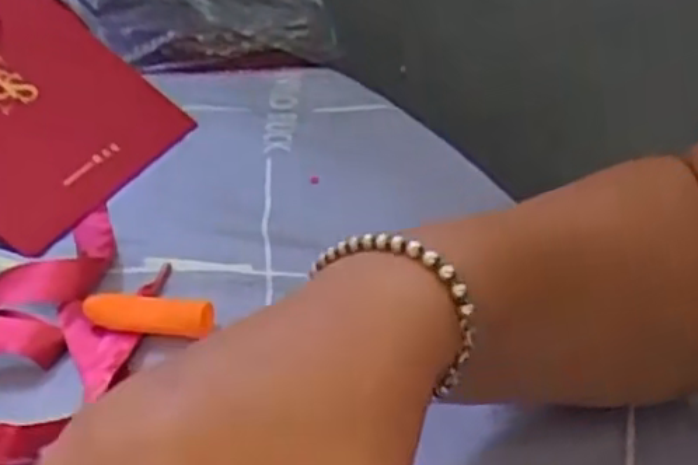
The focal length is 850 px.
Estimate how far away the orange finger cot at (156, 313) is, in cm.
39.6
